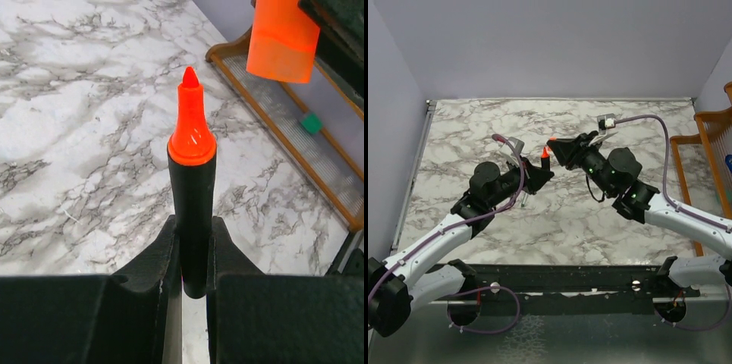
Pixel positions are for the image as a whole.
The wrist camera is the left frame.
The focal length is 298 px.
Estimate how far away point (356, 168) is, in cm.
73.1
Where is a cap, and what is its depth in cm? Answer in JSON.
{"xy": [282, 41], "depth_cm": 7.8}
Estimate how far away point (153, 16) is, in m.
0.643
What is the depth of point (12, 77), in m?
0.396
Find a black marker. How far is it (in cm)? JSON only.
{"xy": [191, 200], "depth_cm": 10.0}
